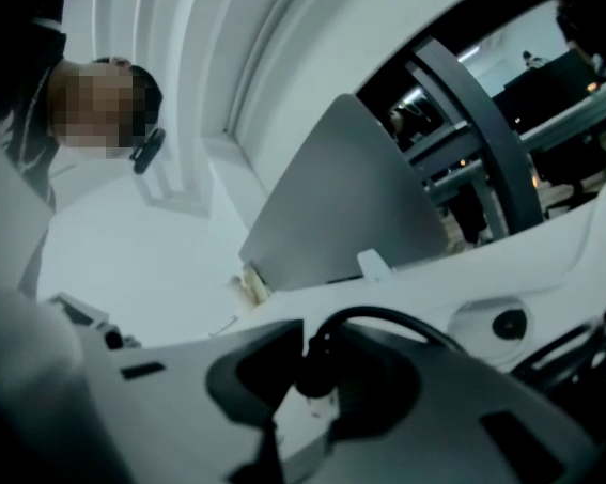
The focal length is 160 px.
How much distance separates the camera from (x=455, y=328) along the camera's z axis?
8.6 cm

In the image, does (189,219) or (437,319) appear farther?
(189,219)

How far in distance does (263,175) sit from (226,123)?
1.508 feet

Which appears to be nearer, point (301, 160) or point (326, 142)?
point (326, 142)

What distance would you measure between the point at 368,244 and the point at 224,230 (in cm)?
119.5

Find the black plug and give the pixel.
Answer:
(317, 371)

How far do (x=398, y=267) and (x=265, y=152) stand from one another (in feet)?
2.676

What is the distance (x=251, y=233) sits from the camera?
1.766 feet

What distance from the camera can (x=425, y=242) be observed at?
0.552 feet

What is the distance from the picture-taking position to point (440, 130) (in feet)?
1.007

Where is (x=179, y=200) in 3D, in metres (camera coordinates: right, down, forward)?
(-1.241, -0.416, 1.389)

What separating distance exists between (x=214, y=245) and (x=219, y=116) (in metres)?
1.049

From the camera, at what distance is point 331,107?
17.1 cm

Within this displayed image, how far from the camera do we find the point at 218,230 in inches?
56.31

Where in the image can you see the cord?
[395, 317]

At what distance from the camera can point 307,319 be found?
0.880 ft

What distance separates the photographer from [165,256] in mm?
1174

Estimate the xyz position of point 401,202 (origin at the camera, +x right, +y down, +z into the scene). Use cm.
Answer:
(11.7, -4.8, 17.1)

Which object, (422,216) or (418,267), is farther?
(418,267)
